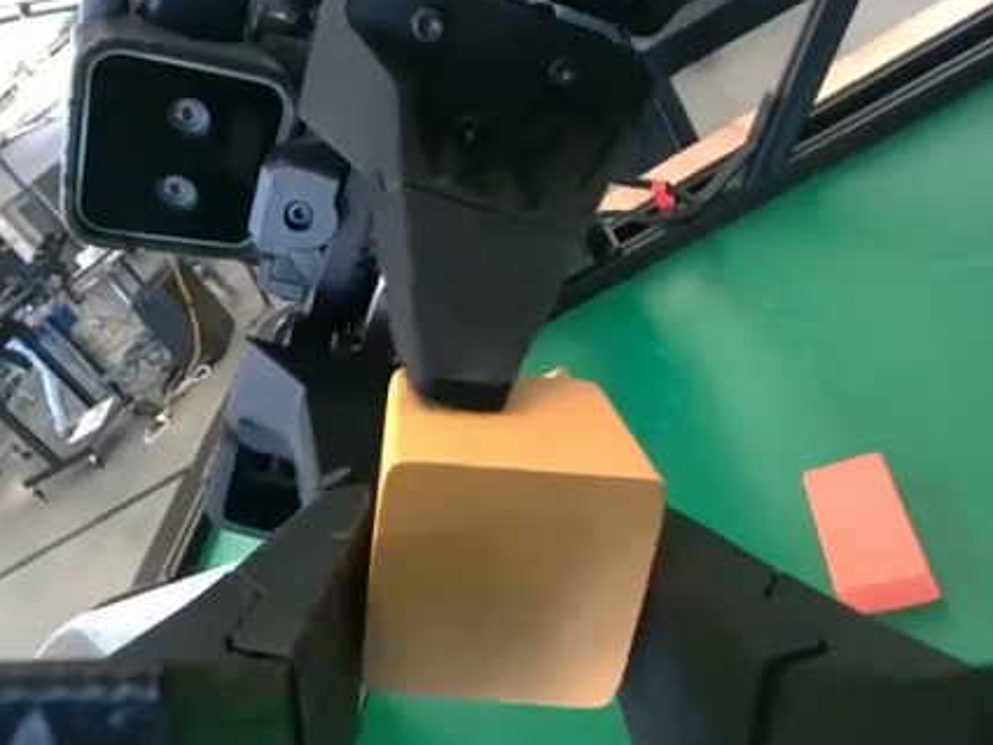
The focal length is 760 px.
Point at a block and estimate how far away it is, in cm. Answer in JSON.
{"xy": [524, 489], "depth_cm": 8.0}
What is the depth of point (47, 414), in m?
4.319
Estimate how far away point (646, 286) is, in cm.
52.5
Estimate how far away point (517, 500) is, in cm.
8.0
